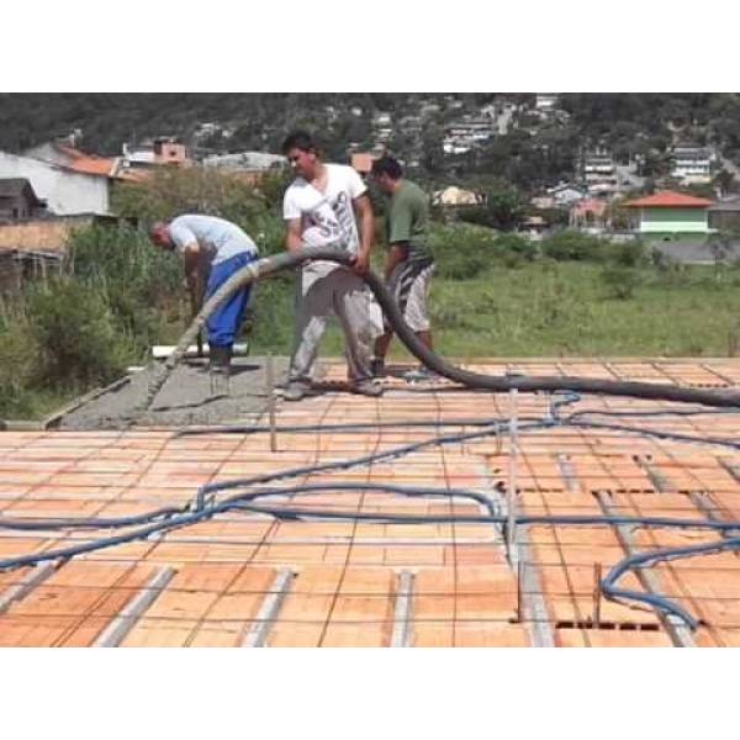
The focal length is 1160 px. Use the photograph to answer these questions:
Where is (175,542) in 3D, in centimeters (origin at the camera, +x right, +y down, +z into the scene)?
(-49, 43, 289)

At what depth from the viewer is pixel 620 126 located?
109 ft

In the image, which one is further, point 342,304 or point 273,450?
point 342,304

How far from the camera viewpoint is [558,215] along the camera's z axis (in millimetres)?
29719

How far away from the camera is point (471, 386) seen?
15.8 feet

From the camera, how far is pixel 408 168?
27.3 metres

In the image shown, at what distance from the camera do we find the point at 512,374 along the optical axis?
16.5 feet

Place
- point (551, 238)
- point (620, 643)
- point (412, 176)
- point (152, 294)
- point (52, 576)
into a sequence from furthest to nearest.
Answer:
point (412, 176), point (551, 238), point (152, 294), point (52, 576), point (620, 643)

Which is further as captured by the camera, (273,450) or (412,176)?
(412,176)

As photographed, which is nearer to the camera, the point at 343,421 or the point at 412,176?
the point at 343,421

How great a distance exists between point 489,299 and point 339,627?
1056cm

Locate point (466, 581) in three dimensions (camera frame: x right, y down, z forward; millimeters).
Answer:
(215, 469, 2566)

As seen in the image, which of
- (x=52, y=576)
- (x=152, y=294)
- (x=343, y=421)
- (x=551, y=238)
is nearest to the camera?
(x=52, y=576)

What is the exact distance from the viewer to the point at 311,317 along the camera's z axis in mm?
4652

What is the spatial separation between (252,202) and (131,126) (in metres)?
20.7

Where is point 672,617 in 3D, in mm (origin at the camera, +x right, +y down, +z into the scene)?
(611, 499, 2336)

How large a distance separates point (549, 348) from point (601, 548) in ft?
19.1

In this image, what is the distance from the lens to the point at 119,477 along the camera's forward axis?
11.5 feet

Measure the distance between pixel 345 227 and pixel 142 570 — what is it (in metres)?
2.21

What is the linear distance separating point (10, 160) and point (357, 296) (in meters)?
23.9

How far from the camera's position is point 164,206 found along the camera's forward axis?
22.6 metres

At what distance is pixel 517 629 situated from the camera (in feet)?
7.50

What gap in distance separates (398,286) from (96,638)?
9.64ft
